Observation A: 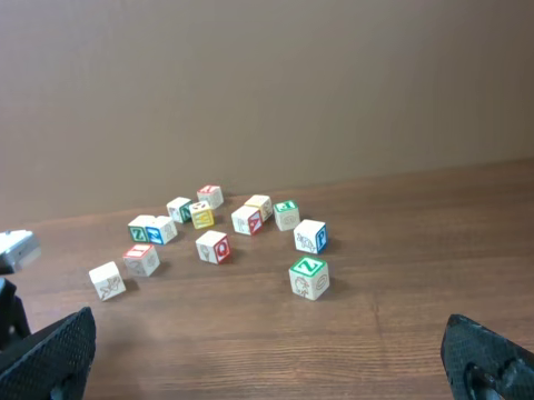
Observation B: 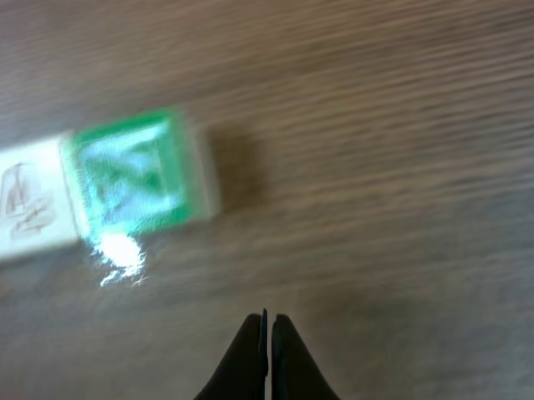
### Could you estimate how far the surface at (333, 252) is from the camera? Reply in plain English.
It's roughly 12.0 cm from the lens.

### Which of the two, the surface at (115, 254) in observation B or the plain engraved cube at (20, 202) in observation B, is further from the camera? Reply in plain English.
Farther: the surface at (115, 254) in observation B

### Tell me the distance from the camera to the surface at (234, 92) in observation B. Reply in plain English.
The camera is 12.4 cm from the surface at (234, 92) in observation B.

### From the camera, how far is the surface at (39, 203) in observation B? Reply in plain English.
Close to 9.8 cm.

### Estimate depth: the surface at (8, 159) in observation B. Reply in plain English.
9.8 cm.

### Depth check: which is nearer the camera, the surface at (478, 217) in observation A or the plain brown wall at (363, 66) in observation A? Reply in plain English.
Pretty sure it's the surface at (478, 217) in observation A.

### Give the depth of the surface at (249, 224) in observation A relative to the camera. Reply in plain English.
Somewhere near 51.2 cm.

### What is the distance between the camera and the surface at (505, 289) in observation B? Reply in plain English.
Looks like 11.5 cm.

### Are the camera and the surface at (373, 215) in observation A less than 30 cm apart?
No

